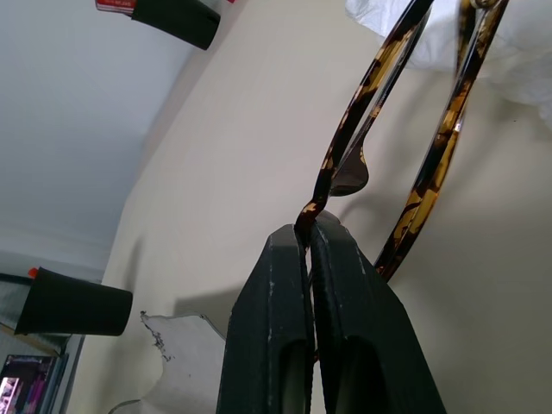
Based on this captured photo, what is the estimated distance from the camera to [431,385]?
55 mm

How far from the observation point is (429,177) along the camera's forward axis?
9.7cm

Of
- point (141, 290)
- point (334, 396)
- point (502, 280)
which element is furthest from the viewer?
point (141, 290)

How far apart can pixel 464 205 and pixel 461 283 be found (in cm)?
2.4

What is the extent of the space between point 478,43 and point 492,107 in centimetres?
3.1

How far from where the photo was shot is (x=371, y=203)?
0.449 ft

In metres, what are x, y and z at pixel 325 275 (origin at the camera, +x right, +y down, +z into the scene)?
(0.011, 0.014, 0.069)

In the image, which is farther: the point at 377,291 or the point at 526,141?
the point at 526,141

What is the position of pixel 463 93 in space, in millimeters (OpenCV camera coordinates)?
(50, -29, 88)

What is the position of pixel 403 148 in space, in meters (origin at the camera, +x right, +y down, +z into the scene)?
(0.050, -0.022, 0.131)

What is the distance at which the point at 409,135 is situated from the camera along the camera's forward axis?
130mm

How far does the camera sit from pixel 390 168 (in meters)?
0.134

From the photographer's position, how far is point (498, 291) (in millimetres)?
88

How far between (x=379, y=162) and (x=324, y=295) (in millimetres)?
87

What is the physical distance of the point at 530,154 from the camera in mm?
94

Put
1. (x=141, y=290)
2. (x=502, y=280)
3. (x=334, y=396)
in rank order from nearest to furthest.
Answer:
(x=334, y=396)
(x=502, y=280)
(x=141, y=290)

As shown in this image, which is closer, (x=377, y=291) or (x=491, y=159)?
(x=377, y=291)

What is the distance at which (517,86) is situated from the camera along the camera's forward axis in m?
0.100

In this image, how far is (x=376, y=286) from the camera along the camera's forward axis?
65 mm

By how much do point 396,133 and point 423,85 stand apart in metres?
0.020

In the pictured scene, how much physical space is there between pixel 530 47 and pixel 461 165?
3.7cm

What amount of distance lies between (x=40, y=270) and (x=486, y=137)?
486 millimetres

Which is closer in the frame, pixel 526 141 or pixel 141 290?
pixel 526 141
